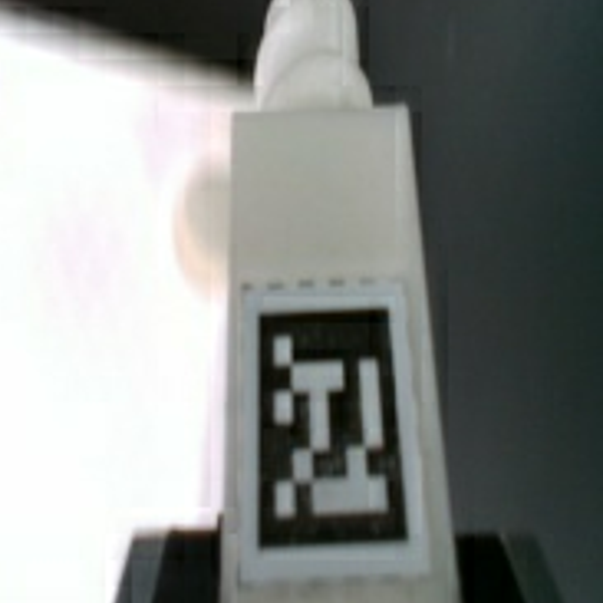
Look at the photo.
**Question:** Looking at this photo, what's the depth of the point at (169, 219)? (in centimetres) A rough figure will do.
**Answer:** 18 centimetres

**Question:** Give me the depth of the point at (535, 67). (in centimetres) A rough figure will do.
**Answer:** 19 centimetres

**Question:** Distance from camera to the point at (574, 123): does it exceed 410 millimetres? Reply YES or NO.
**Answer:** NO

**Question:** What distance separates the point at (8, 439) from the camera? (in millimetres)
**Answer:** 190 millimetres

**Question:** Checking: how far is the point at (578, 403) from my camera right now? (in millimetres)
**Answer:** 219 millimetres

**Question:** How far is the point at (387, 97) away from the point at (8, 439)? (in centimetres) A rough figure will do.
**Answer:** 16 centimetres

